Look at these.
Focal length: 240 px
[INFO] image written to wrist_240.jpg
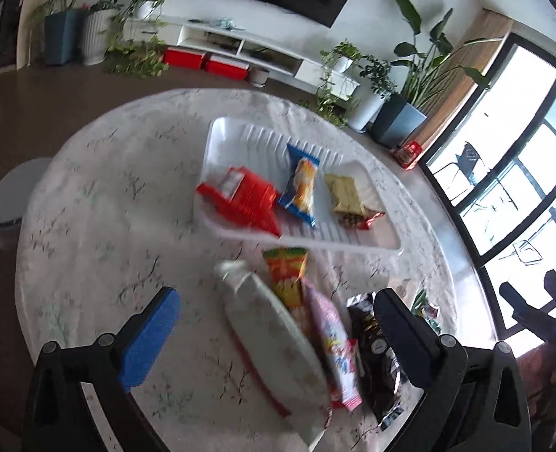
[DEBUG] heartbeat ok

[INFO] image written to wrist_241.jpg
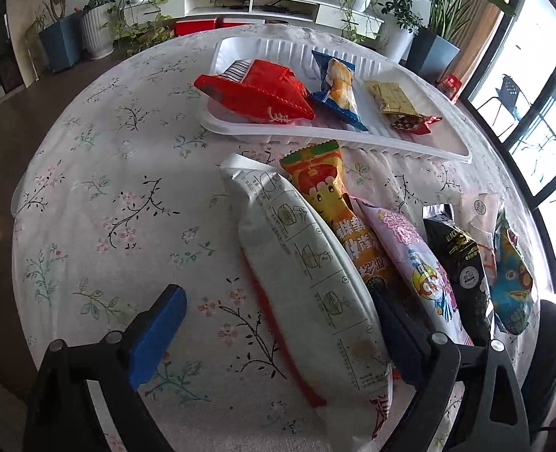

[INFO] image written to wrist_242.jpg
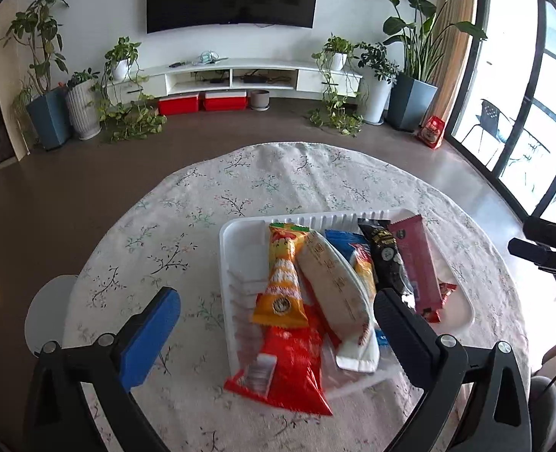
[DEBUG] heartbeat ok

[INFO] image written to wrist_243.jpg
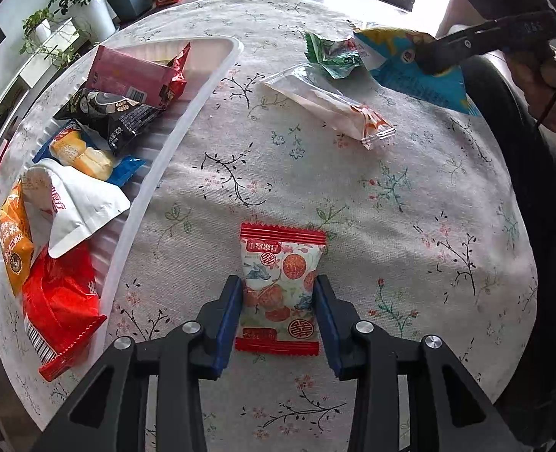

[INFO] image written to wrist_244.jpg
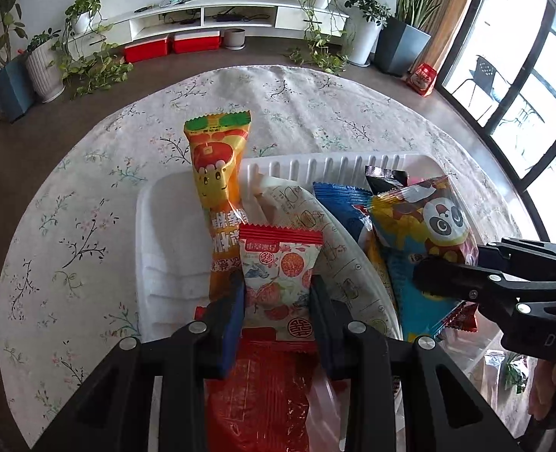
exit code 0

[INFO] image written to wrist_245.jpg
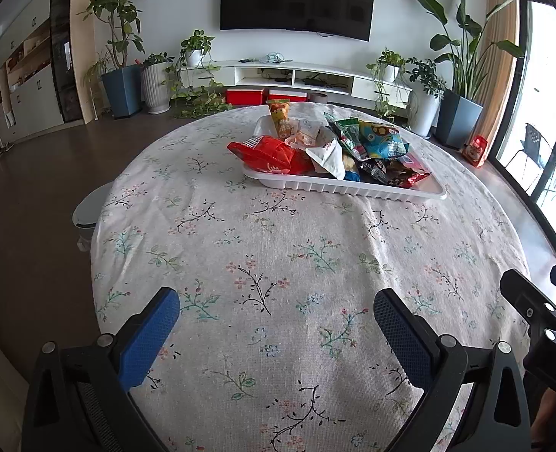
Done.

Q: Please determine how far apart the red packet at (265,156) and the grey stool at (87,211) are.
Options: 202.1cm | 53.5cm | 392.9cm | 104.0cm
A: 53.5cm
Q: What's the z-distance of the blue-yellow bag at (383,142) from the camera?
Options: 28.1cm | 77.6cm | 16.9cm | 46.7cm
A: 28.1cm
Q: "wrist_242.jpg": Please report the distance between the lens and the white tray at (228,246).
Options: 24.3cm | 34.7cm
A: 24.3cm
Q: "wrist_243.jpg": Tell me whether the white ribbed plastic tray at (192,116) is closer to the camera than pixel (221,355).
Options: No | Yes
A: No
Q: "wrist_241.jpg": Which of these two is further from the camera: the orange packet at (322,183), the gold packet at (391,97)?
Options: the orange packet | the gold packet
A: the gold packet
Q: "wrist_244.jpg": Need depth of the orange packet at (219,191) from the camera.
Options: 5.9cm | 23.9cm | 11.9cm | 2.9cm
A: 11.9cm
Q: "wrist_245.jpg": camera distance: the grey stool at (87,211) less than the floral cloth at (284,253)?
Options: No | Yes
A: No
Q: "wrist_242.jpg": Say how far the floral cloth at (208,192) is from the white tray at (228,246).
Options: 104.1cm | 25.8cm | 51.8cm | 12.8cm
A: 12.8cm
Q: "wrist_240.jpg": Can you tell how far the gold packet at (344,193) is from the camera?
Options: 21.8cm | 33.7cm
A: 33.7cm
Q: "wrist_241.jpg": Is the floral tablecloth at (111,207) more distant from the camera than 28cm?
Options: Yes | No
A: No
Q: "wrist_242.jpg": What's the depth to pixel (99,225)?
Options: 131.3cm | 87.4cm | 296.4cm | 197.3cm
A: 87.4cm
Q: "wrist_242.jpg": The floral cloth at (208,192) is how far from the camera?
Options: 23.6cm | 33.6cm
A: 33.6cm
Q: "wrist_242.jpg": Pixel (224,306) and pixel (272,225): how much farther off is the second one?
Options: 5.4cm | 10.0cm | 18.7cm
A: 5.4cm
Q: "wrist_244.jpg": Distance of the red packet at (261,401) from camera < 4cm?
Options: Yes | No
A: No
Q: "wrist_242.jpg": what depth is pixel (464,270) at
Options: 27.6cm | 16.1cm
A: 27.6cm
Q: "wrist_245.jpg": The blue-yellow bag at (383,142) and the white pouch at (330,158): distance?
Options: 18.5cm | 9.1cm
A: 9.1cm
